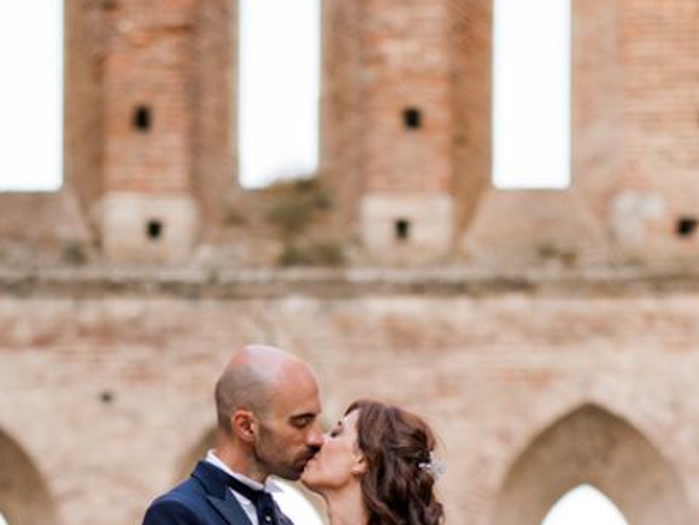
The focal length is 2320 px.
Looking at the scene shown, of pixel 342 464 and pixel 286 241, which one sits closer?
pixel 342 464

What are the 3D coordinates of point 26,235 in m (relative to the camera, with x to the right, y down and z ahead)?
(-2.49, -0.21, 17.83)

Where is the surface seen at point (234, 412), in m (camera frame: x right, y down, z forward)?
(-0.31, 0.41, 6.35)

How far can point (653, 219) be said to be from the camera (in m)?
17.6

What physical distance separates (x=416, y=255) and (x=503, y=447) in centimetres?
161

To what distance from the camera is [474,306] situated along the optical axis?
17.3 meters

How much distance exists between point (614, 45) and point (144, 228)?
3873 millimetres

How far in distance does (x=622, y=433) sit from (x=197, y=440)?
3186 millimetres

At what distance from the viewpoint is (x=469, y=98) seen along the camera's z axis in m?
18.2

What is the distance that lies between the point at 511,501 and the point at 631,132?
116 inches

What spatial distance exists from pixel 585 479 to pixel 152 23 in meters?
4.81

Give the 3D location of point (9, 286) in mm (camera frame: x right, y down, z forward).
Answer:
(-2546, 179, 17323)

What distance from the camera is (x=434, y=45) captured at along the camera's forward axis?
17.8 m

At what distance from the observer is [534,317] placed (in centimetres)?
1725

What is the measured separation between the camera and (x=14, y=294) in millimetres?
17340

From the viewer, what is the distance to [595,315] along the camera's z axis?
17.2m

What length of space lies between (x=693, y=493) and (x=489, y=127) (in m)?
3.38

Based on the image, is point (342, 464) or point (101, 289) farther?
point (101, 289)

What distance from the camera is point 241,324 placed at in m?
17.3

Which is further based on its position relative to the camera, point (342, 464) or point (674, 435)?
point (674, 435)

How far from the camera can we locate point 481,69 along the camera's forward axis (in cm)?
1833
